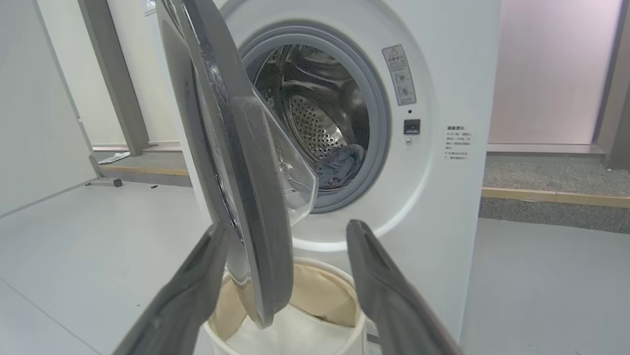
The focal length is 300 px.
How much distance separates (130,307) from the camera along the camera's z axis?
0.827 metres

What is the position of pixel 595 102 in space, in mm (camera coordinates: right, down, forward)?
(983, -265, 1108)

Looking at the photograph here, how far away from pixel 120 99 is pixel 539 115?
242.5 centimetres

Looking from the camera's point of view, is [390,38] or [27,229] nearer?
[390,38]

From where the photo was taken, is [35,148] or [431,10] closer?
[431,10]

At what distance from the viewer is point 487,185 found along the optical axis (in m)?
1.064

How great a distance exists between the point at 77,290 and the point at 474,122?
1238mm

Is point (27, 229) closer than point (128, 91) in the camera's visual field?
Yes

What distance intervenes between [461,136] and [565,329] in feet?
1.851

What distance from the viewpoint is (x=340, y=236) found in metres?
0.599

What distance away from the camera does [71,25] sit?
184.7 cm

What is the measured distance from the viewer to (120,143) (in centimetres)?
226.3

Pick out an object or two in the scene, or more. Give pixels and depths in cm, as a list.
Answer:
- light blue garment (341, 163): 67.1 cm

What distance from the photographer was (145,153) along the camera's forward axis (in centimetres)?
222.4

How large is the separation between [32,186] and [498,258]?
239.6 centimetres

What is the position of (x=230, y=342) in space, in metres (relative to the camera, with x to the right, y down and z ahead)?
(-0.170, 0.331, 0.573)

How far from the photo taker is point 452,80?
1.318 feet

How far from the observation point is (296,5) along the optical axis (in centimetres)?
46.0
